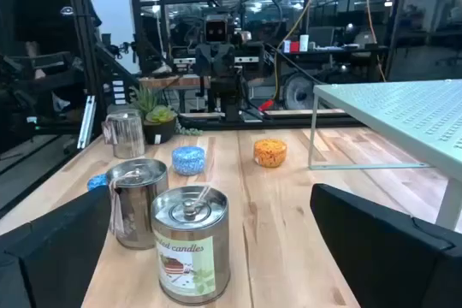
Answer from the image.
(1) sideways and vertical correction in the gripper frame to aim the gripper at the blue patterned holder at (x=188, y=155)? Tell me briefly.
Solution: Move 1.8 cm to the left and 12.6 cm down.
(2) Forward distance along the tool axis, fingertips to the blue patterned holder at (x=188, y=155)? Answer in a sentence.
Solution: For the fingertips to be even with the blue patterned holder at (x=188, y=155), the arm must advance 37.7 cm.
